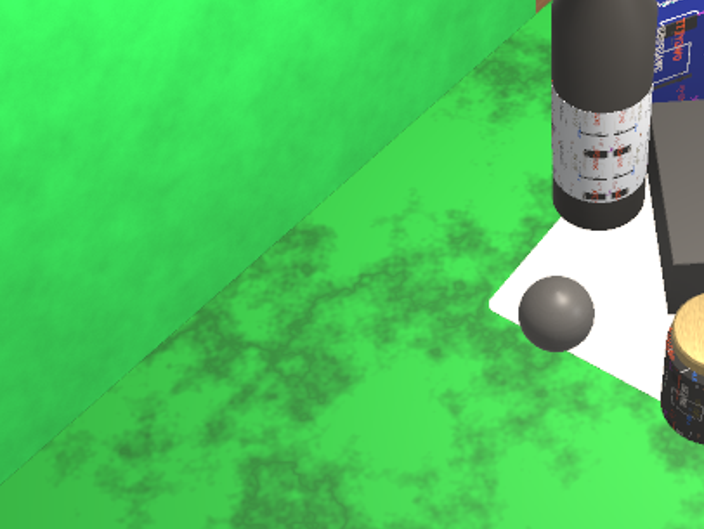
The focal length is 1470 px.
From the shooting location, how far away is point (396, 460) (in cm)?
124.1

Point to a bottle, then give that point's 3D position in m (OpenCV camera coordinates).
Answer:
(602, 85), at (0.209, -0.149, 1.228)

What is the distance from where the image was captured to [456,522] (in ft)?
3.927

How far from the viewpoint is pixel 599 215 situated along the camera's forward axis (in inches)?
53.37

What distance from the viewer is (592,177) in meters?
1.317

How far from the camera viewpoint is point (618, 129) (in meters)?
1.268

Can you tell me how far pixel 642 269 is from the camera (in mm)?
1338
